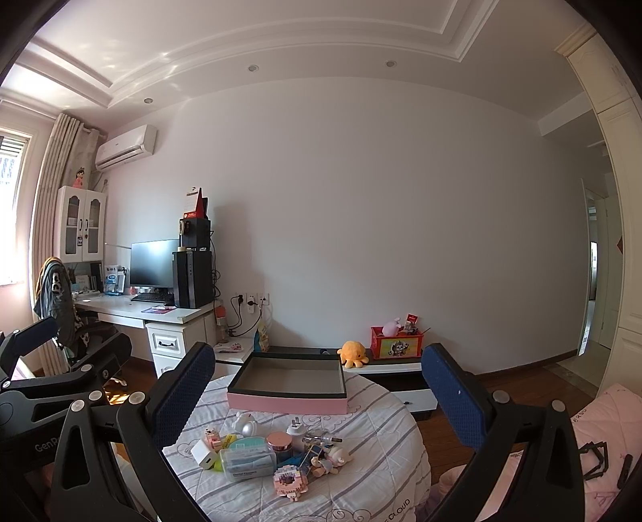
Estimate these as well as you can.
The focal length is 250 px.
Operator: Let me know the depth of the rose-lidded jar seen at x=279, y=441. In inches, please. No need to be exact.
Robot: 14
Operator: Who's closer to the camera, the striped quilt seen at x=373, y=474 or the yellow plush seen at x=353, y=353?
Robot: striped quilt
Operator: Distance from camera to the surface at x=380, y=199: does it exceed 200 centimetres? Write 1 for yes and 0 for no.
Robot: 0
